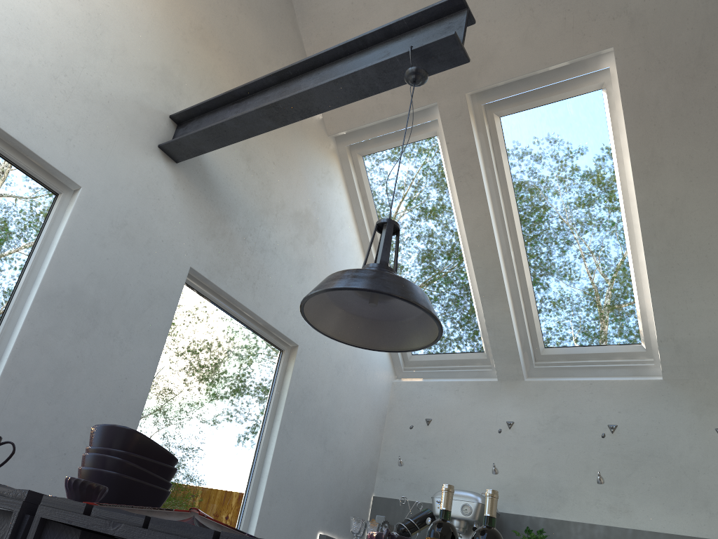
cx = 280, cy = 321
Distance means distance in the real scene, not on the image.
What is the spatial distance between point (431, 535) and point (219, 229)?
2.12 m

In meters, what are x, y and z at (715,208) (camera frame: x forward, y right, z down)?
(3.16, 2.24, -0.59)

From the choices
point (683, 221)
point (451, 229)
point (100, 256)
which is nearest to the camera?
point (100, 256)

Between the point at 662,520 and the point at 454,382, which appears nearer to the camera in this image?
the point at 662,520

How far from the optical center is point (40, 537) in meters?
0.82

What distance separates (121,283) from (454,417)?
2562 mm

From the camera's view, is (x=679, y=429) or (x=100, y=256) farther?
(x=679, y=429)

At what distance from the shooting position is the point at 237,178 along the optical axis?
3521mm

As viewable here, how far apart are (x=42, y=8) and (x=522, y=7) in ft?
8.10

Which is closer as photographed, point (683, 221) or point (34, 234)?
point (34, 234)

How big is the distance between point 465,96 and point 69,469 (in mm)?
3017

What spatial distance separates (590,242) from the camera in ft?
12.2

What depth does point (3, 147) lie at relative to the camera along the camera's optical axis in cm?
251

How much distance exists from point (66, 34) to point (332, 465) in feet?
9.41

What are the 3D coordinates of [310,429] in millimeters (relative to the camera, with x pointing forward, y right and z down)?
(3876, 164, 682)

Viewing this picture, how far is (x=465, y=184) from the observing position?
3.86 meters

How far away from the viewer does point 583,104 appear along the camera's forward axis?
11.5 feet

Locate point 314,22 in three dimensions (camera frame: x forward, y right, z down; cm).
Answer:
(405, 23, -197)

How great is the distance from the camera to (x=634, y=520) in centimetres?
338

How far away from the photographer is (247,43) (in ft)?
12.1

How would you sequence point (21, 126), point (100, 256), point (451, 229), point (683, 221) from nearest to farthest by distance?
point (21, 126) < point (100, 256) < point (683, 221) < point (451, 229)

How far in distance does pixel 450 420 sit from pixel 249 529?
1.68m

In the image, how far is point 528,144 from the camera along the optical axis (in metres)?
3.73
